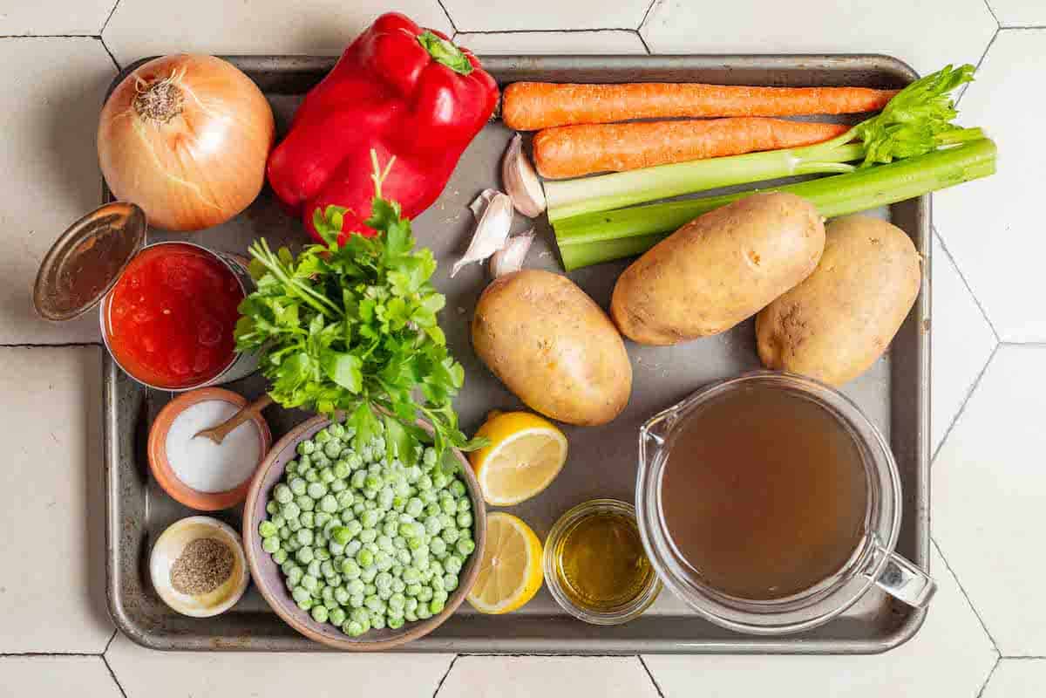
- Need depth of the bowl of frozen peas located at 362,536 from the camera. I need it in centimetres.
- The range from the camera to the bowl of frozen peas located at 362,536 is 73.5 centimetres.
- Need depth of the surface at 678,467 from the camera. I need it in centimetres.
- The range from the camera to the surface at 678,467 is 72.6 centimetres.
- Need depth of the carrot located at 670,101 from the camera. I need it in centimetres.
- The range from the camera to the carrot located at 670,101 is 79.2 centimetres.
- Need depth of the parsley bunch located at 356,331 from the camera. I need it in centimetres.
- The range from the camera to the parsley bunch located at 356,331 is 66.6 centimetres.
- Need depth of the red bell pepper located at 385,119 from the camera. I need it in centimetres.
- The range from the camera to the red bell pepper located at 385,119 is 74.0 centimetres.
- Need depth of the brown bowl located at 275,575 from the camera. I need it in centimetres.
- The range from the camera to the brown bowl located at 275,575 is 75.0 centimetres.
